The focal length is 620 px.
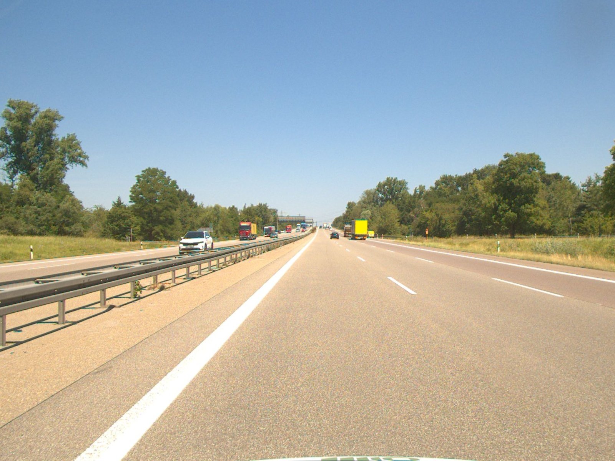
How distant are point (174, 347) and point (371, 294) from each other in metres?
7.86

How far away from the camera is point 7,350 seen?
319 inches

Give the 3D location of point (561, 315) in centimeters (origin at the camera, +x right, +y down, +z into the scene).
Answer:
(485, 154, 1164)

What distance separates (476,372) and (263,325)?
426 cm

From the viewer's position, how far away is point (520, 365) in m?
7.12

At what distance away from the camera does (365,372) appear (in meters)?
6.71

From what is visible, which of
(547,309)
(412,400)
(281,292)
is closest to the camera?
(412,400)

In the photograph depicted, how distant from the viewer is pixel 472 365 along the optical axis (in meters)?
7.11

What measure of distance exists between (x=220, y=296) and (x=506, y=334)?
24.1 ft

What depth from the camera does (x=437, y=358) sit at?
7.52m

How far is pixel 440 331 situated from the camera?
9500 millimetres

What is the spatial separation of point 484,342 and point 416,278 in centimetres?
1204

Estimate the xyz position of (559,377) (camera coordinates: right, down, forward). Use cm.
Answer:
(268, 149, 651)

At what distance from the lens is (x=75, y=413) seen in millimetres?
5310

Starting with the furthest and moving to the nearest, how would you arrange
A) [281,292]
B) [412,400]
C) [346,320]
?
[281,292] → [346,320] → [412,400]

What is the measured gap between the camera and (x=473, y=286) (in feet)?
58.7

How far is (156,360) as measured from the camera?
7423 millimetres

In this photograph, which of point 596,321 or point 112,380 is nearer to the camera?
point 112,380

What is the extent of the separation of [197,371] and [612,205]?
180 ft

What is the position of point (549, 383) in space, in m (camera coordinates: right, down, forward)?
(2.47, 1.49, 6.23)

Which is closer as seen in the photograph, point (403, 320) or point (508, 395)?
point (508, 395)

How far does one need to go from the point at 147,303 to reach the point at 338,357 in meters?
6.93

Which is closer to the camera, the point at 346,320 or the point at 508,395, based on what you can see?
the point at 508,395
